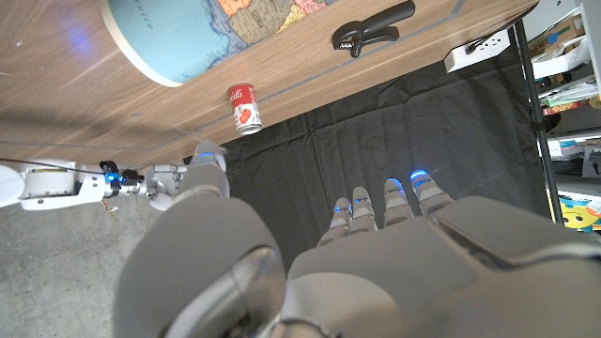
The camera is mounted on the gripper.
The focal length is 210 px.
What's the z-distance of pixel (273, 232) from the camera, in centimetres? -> around 114.1 centimeters
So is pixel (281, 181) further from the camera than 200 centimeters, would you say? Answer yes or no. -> no
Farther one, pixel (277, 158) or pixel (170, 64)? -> pixel (277, 158)
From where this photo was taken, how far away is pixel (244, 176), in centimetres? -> around 113.8 centimeters
